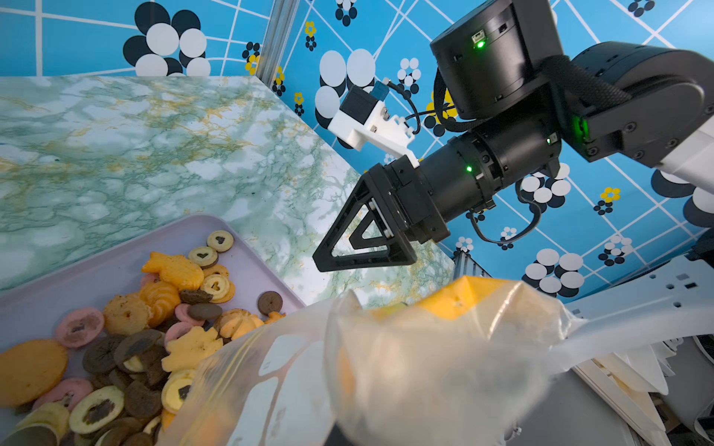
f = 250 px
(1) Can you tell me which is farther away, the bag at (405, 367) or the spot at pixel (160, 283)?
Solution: the spot at pixel (160, 283)
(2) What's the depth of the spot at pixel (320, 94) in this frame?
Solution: 689 millimetres
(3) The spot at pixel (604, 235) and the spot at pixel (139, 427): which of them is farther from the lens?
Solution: the spot at pixel (604, 235)
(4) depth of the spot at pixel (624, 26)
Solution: 430 millimetres
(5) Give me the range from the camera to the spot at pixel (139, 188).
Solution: 333 millimetres
